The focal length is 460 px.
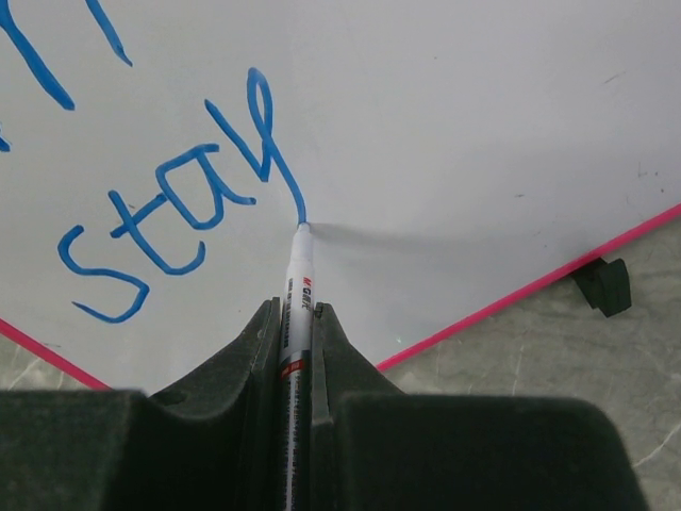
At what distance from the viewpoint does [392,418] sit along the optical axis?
1.30 inches

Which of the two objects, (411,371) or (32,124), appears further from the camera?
(411,371)

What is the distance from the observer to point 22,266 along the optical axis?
0.17m

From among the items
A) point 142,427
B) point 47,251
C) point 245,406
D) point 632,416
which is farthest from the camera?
point 632,416

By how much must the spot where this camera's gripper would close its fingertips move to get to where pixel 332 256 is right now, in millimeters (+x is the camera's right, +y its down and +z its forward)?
(10, -18, 48)

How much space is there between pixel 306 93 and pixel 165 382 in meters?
0.16

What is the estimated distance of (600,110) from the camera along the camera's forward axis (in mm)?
181

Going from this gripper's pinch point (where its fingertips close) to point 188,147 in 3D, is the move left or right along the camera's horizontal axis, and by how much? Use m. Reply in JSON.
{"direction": "left", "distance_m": 0.039}

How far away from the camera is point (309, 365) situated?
90 mm

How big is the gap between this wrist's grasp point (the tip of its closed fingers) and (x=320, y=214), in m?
0.05

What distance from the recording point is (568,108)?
178mm

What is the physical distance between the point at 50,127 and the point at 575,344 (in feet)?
0.85

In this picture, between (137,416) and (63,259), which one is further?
(63,259)

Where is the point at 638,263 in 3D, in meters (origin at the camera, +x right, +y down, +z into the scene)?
(0.156, 0.004, 0.248)

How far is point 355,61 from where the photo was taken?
15.2 cm

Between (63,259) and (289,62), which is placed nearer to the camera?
(289,62)

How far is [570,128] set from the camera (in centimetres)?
18.3

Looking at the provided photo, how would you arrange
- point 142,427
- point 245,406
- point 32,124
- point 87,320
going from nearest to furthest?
point 142,427 → point 245,406 → point 32,124 → point 87,320

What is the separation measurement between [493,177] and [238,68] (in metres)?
0.11

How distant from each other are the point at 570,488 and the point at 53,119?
0.16 metres

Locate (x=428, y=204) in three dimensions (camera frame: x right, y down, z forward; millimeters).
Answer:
(36, -21, 191)

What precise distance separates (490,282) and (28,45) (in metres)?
0.20

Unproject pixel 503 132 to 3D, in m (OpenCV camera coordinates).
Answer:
(0.062, -0.047, 0.179)

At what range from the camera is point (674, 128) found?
0.634 ft

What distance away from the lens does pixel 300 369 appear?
0.288 ft

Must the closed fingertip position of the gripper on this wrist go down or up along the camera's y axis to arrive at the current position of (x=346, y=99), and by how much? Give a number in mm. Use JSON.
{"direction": "up", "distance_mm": 72}

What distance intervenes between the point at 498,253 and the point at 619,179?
5.9cm
